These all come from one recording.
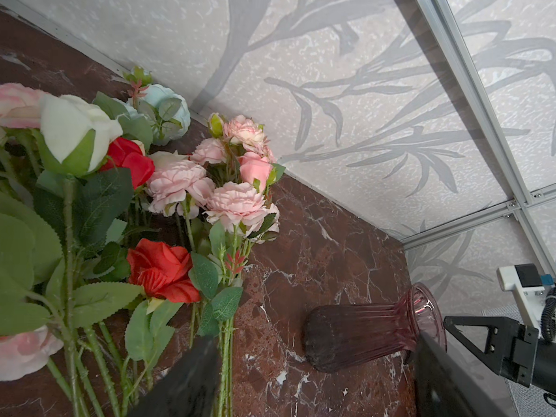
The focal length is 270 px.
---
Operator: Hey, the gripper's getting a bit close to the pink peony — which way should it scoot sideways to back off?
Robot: right
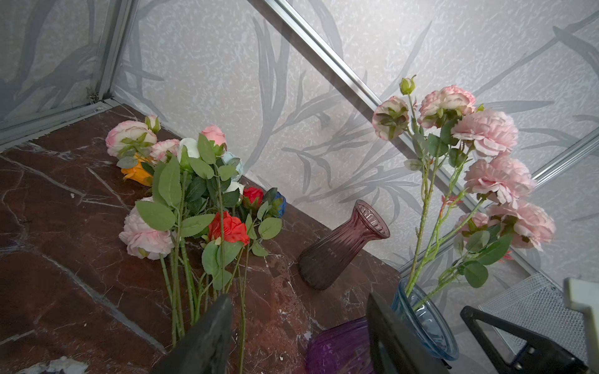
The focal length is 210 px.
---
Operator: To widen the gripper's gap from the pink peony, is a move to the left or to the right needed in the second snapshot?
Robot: left
